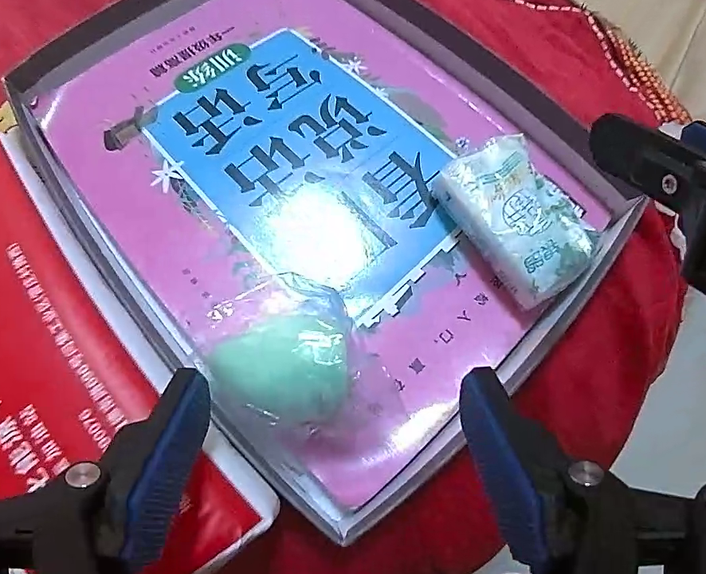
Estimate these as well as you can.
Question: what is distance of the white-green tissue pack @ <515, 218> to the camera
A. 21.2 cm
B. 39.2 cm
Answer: A. 21.2 cm

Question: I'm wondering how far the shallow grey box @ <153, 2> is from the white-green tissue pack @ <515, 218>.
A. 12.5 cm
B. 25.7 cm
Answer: B. 25.7 cm

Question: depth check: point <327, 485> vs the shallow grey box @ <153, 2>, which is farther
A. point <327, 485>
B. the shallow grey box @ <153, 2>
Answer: B. the shallow grey box @ <153, 2>

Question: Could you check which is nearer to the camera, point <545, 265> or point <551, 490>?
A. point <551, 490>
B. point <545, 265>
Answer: A. point <551, 490>

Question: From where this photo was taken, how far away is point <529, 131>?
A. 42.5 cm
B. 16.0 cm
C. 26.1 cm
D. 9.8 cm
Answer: C. 26.1 cm

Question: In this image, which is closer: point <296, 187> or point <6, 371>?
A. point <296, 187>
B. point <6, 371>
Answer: B. point <6, 371>

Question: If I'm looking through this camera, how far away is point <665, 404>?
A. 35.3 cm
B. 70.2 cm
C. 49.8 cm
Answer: B. 70.2 cm

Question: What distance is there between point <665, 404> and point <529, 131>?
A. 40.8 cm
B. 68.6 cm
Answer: B. 68.6 cm

